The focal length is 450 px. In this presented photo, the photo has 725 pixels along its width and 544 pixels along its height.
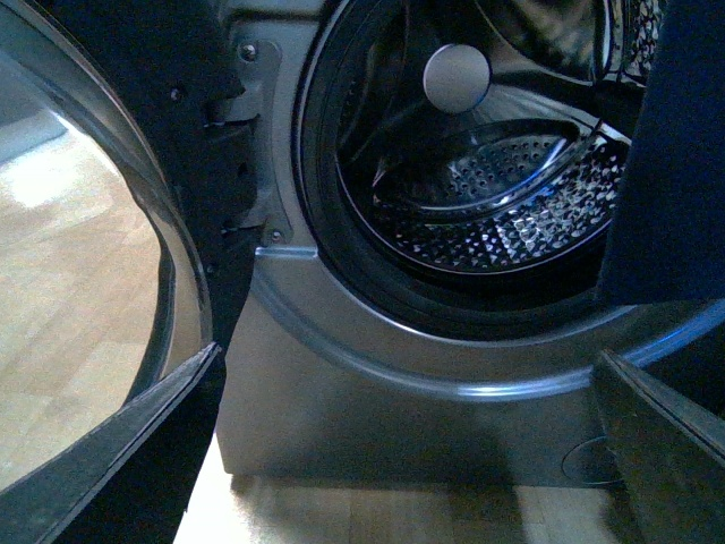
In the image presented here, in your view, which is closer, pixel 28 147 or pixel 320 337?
pixel 28 147

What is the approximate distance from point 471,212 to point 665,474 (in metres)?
0.732

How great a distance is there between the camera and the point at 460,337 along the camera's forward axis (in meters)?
0.467

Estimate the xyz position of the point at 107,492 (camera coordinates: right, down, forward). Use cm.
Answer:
(-3.6, 3.0, 6.3)

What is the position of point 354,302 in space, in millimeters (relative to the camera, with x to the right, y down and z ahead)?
(-8, 23, 441)

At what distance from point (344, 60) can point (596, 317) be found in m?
0.342

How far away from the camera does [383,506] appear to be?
60.3 cm

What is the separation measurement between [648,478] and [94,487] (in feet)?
0.302

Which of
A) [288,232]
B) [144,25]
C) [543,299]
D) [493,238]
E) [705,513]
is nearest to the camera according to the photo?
[705,513]

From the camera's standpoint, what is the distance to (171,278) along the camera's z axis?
0.251m

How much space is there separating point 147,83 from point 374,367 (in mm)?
345

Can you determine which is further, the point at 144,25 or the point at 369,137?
the point at 369,137

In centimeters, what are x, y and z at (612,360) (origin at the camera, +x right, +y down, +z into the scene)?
(5.2, 1.7, 9.4)

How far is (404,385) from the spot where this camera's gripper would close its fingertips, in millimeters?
403

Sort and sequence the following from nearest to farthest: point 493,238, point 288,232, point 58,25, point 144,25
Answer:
point 58,25 → point 144,25 → point 288,232 → point 493,238

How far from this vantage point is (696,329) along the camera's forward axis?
0.446 meters

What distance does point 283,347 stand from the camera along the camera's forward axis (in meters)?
0.467

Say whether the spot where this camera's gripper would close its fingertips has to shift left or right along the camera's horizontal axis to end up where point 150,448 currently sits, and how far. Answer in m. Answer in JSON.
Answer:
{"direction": "left", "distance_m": 0.044}

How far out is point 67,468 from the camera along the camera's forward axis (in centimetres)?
6.4

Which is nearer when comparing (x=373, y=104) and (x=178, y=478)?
(x=178, y=478)

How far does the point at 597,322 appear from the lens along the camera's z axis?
17.76 inches

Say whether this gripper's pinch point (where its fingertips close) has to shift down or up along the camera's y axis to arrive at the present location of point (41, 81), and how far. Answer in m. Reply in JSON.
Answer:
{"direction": "up", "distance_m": 0.091}

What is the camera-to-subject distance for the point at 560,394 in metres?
0.503

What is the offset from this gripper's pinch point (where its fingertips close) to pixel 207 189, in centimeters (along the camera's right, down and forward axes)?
(-11.1, -7.6, 19.2)

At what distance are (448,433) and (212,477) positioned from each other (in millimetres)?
333

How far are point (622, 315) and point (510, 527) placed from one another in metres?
0.324

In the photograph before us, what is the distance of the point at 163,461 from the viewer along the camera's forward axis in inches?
3.02
